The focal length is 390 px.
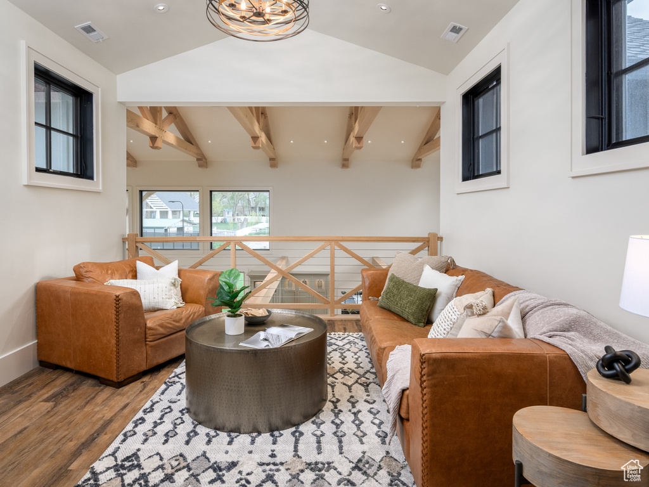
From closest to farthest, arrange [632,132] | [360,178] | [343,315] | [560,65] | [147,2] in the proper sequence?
[632,132] → [560,65] → [147,2] → [343,315] → [360,178]

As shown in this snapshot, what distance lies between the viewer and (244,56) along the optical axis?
13.0ft

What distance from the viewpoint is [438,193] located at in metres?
7.86

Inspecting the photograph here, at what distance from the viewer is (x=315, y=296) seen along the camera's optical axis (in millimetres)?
4586

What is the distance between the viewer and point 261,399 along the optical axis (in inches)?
77.9

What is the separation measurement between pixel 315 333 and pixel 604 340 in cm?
139

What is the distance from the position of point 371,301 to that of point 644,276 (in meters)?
2.32

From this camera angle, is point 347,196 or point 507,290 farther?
point 347,196

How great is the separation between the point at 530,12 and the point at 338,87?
192 cm

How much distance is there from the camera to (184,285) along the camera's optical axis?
3.41 metres

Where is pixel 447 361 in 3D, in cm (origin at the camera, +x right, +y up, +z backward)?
(43, -41, -134)

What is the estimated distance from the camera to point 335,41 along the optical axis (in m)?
3.95

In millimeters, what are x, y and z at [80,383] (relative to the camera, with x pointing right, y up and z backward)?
(-1658, -952, -2625)

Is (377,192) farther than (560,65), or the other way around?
(377,192)

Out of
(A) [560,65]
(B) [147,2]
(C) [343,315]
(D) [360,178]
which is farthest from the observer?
(D) [360,178]

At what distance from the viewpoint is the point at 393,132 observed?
6.96 meters

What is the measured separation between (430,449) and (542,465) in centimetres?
42

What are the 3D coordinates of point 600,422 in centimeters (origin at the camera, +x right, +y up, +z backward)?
(77, -50, -108)

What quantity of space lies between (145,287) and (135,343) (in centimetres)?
53

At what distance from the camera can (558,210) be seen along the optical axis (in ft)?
7.24

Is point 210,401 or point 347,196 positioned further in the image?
point 347,196

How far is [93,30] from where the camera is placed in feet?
10.4

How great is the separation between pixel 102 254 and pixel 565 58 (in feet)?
13.3
